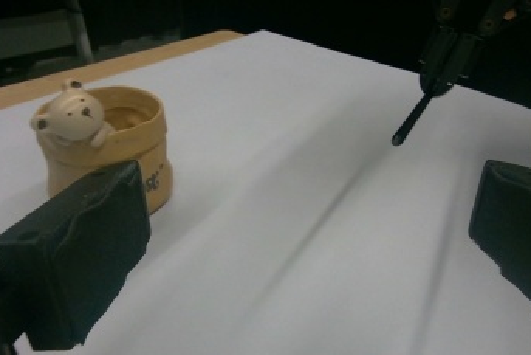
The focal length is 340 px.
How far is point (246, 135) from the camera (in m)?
0.361
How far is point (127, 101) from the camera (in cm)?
24.9
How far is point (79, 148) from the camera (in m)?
0.190
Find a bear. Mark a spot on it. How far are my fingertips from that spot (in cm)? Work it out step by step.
Where the fingertips would meet: pixel (299, 171), depth ≈ 10.8 cm
Bear: pixel (71, 121), depth ≈ 17.4 cm
Ahead = object depth - fingertip depth = 17.4 - 10.8 = 6.6 cm
Right of the fingertips ≈ -11.6 cm
Down from the fingertips ≈ -2.9 cm
Total distance = sqrt(ahead^2 + right^2 + down^2) = sqrt(6.6^2 + (-11.6)^2 + (-2.9)^2) = 13.7 cm
